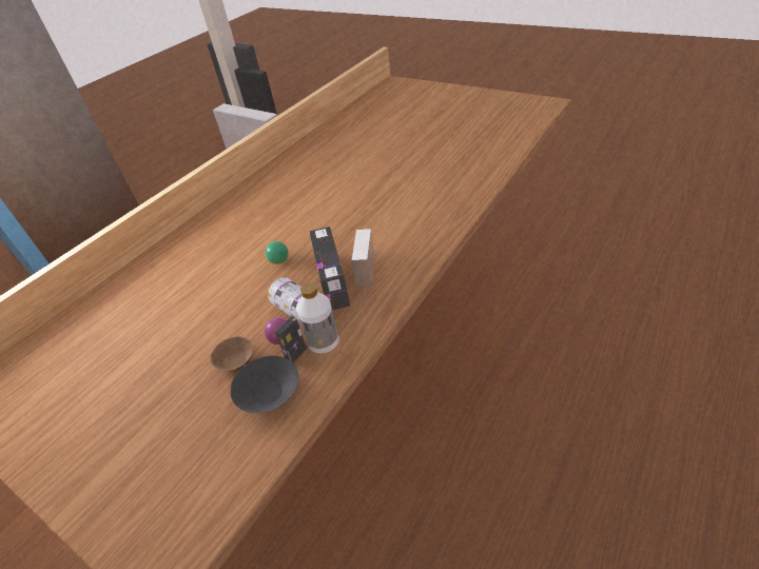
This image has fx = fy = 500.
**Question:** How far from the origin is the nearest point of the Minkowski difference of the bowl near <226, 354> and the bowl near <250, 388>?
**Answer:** 1.5 cm

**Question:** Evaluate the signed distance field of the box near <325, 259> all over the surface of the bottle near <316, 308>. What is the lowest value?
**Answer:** 5.0 cm

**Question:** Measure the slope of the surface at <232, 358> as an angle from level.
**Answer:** 1 degree

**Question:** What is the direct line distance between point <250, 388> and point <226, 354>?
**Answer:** 11.6 cm

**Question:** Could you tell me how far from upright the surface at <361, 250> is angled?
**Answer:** 90 degrees

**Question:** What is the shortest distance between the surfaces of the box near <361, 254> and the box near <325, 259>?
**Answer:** 2.5 cm

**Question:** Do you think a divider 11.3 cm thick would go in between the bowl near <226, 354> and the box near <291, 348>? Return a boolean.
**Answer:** false

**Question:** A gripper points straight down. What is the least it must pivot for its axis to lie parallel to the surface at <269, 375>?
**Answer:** 56 degrees

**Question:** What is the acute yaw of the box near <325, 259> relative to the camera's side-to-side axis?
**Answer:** 77 degrees

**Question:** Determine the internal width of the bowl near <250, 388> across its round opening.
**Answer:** 12.7 cm

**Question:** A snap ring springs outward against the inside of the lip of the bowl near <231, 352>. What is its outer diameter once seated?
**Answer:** 8.3 cm

